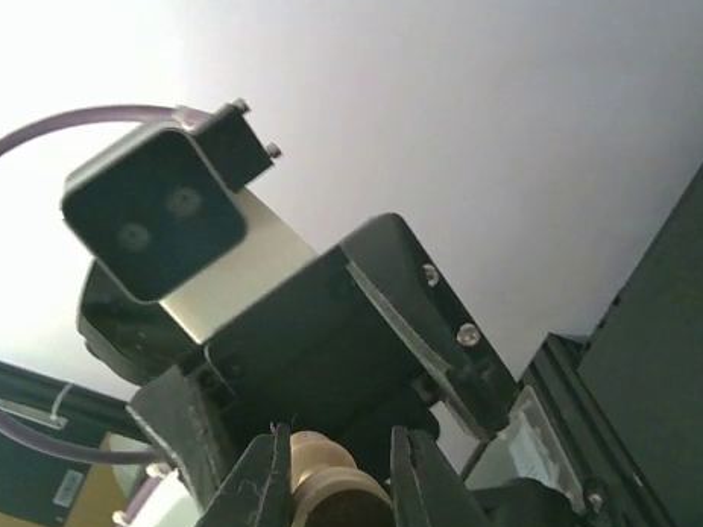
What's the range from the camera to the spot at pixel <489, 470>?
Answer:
0.723 m
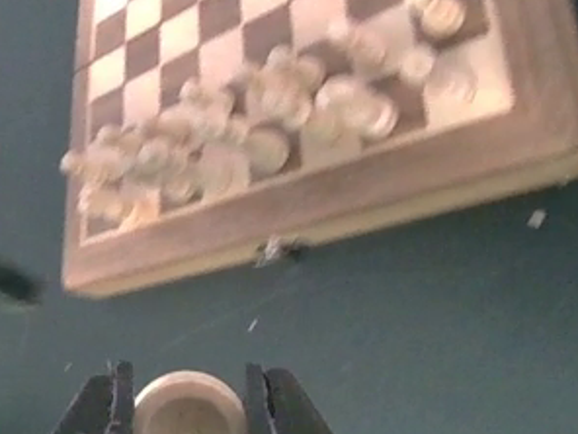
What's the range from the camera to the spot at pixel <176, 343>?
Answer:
0.403 m
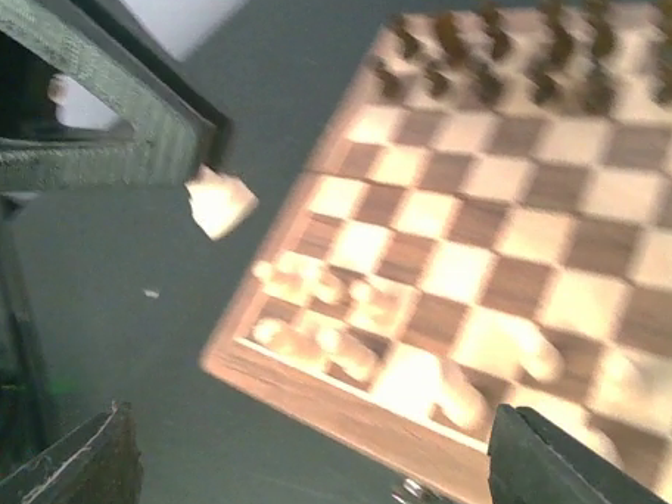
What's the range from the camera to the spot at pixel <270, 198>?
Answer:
0.423 m
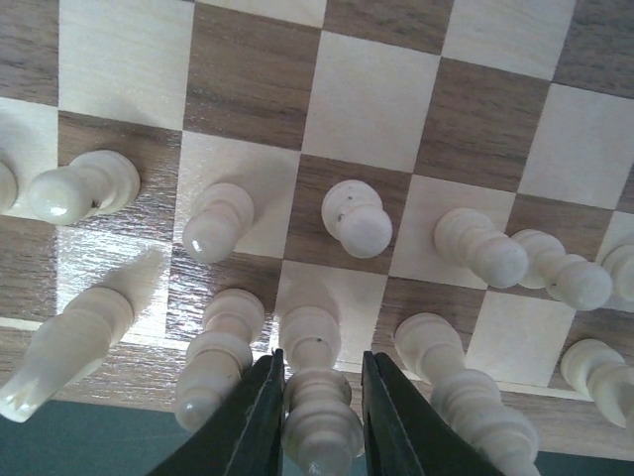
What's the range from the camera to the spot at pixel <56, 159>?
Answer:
0.098 m
